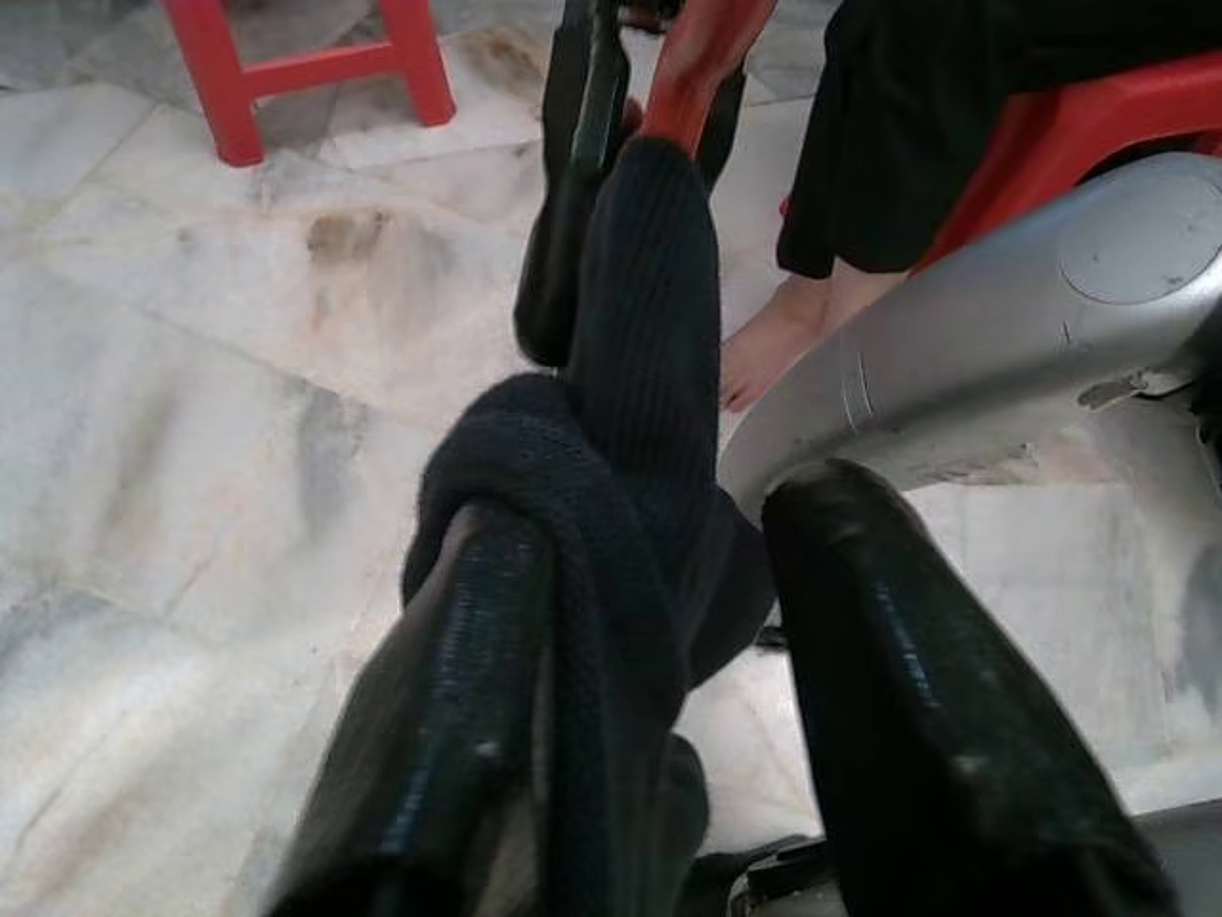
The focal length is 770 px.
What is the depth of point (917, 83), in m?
0.575
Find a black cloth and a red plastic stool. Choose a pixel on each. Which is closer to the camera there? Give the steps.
Black cloth: pixel (923, 75), depth ≈ 57.1 cm
Red plastic stool: pixel (226, 86), depth ≈ 98.3 cm
Comparison: 57.1 < 98.3
Closer to the camera: black cloth
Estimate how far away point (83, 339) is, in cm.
93.3
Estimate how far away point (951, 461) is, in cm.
37.0
